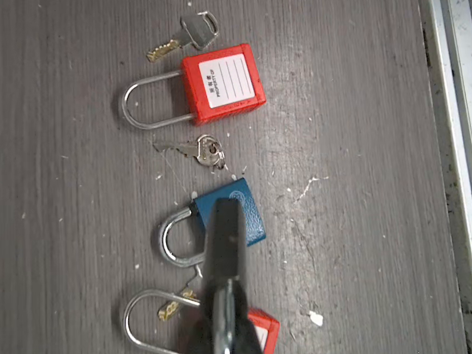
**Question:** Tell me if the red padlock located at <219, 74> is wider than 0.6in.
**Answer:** Yes.

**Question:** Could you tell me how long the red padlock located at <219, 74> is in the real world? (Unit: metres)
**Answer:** close to 0.088m

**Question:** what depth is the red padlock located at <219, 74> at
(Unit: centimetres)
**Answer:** I'd say 22.5cm.

